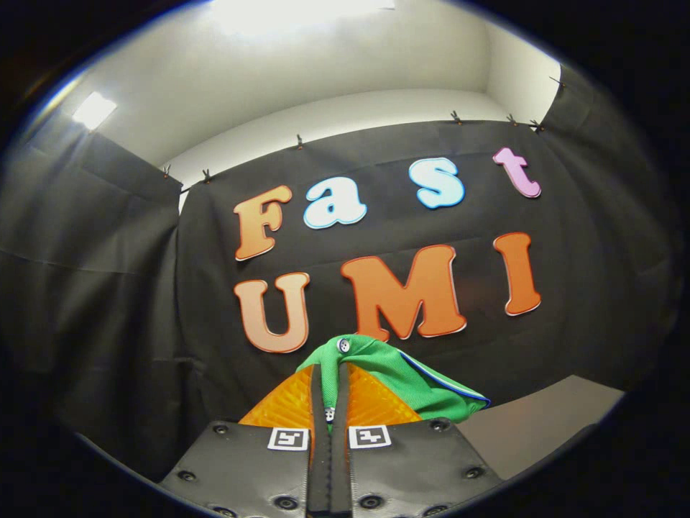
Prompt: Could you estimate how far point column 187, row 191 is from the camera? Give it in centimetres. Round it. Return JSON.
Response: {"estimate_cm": 116}

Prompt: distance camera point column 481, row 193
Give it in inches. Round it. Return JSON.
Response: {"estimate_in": 31}

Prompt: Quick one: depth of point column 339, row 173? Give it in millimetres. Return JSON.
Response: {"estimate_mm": 967}

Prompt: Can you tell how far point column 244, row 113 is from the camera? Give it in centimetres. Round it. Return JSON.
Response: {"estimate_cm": 161}

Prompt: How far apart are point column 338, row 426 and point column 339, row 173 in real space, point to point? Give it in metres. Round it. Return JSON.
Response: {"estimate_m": 1.03}

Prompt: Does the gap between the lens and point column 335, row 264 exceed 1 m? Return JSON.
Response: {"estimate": false}

